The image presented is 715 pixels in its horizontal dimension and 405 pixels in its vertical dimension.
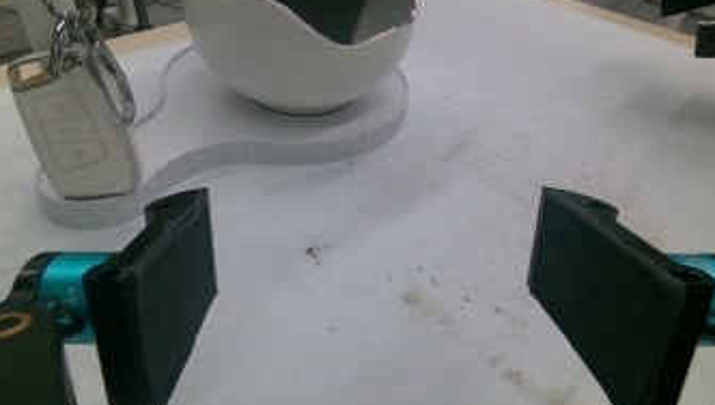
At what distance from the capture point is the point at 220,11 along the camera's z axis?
0.230m

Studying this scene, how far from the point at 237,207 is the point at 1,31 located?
2.069 m

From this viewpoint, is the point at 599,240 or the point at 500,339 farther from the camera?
the point at 500,339

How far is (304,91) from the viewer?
256mm

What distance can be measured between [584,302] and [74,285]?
0.092 m

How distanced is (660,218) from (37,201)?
34.0 cm

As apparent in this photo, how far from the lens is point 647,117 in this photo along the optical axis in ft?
1.253

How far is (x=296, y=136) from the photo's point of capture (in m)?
0.272

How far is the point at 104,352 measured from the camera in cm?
6.8

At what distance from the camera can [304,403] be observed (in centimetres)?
16.6

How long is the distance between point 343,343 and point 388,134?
156mm

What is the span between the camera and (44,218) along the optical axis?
216 mm

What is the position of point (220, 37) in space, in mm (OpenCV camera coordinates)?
(-71, -85, 240)

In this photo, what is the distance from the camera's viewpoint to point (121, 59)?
347 mm

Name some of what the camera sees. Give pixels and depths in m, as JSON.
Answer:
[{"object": "white car key fob", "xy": [76, 136], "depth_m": 0.202}]

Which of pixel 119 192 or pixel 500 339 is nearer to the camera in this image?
pixel 500 339

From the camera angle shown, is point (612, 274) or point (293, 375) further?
point (293, 375)

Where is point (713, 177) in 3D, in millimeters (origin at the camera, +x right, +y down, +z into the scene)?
(236, -16, 322)
